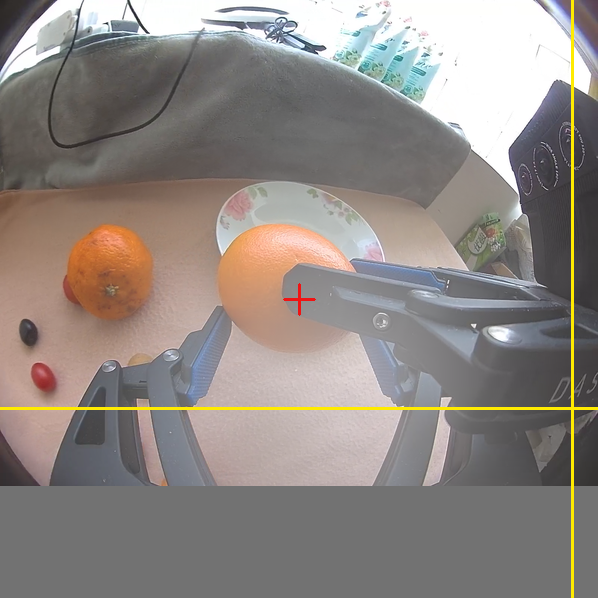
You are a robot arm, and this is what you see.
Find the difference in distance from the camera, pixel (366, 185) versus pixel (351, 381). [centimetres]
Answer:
19
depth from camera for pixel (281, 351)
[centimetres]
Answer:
10
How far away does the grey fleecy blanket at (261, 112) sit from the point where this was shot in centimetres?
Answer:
21
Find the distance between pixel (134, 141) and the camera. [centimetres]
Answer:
18
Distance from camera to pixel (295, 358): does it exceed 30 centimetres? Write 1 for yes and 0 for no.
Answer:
0
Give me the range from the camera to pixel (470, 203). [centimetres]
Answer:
51
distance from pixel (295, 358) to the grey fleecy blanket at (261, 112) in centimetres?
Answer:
24
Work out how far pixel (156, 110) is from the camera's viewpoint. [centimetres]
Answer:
17
